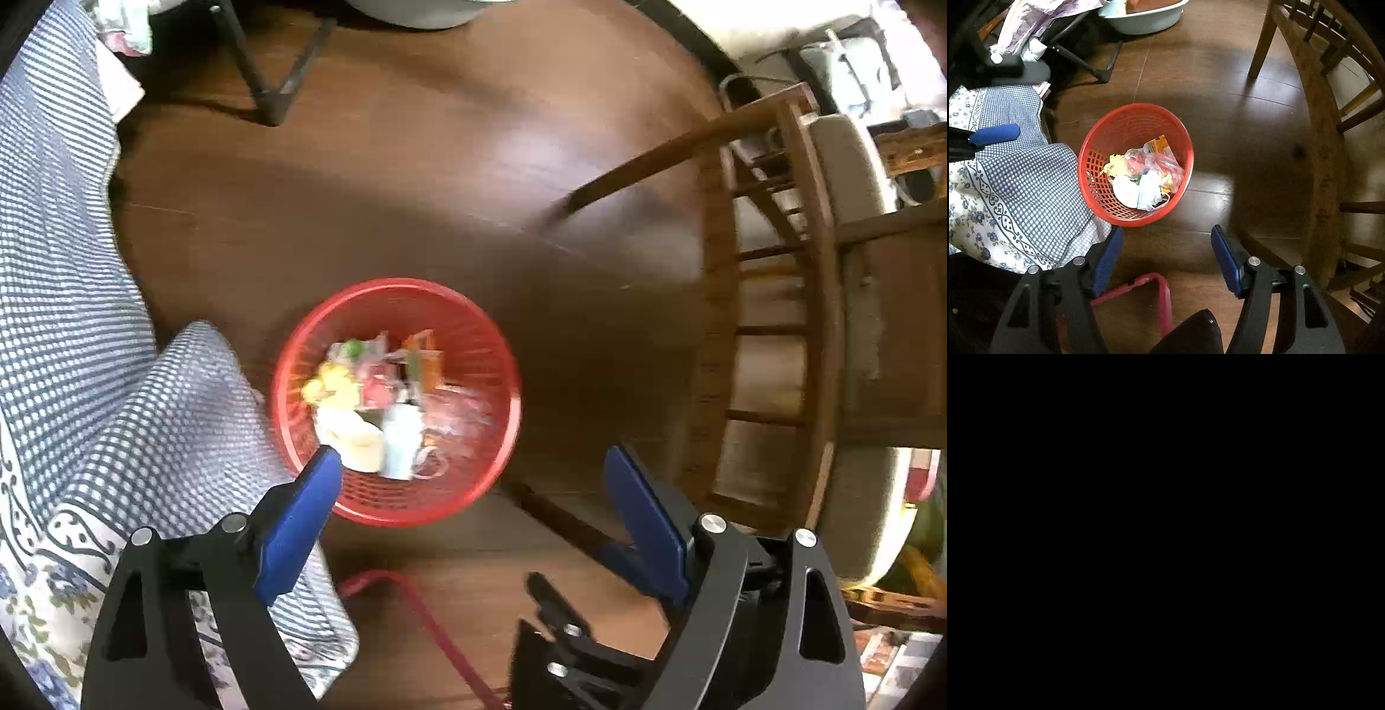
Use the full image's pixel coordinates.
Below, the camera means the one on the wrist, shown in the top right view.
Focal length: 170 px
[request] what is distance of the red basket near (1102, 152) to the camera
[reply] 12.6 in
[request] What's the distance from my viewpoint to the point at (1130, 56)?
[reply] 19.6 in
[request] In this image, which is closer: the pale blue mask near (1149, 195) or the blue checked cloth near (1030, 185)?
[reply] the blue checked cloth
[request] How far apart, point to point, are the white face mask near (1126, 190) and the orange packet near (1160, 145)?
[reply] 4.5 in
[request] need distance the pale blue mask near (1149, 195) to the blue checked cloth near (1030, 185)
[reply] 8.4 in
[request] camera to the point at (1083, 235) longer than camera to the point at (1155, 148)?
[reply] nope
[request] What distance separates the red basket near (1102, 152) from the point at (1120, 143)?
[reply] 1.8 in
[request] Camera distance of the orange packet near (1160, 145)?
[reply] 12.7 in
